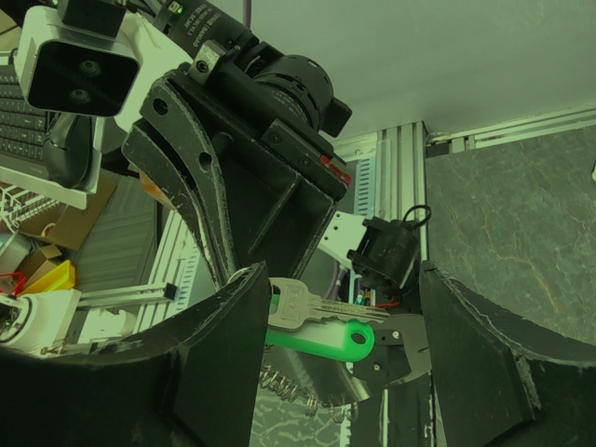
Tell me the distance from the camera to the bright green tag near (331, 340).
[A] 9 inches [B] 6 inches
B
